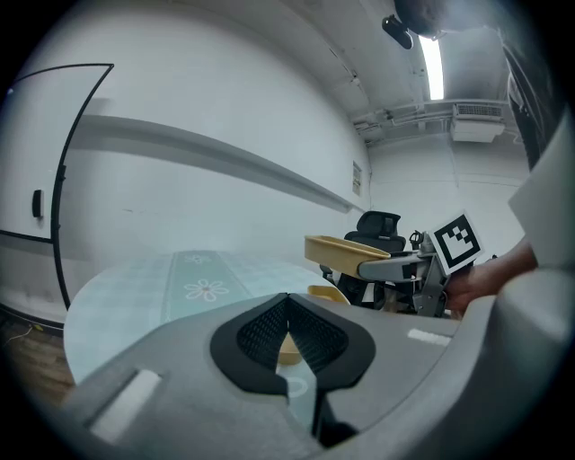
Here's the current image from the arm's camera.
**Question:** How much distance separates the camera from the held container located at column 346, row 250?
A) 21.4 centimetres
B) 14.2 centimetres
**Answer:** A

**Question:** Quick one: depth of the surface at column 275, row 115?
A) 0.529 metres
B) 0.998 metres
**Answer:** B

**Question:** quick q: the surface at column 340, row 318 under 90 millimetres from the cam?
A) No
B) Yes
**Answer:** B

